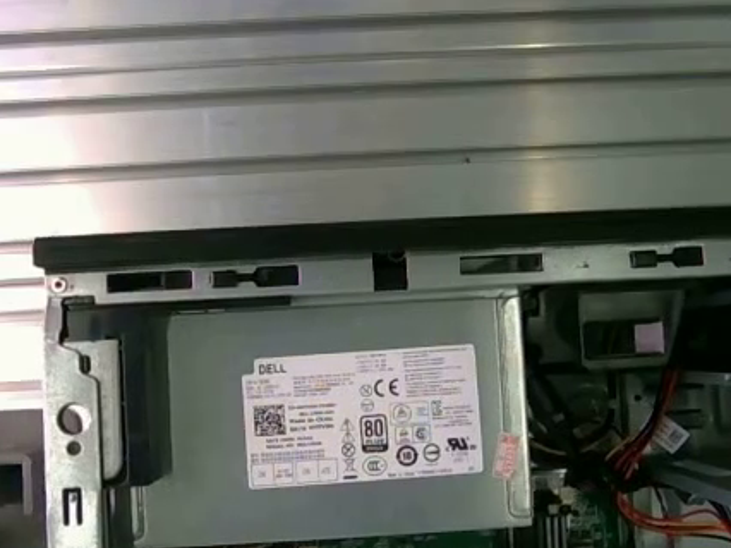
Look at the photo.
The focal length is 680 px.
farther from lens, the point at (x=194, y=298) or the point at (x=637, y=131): the point at (x=637, y=131)
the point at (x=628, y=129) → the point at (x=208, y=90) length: 24.3 cm
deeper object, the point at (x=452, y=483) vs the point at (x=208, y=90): the point at (x=208, y=90)
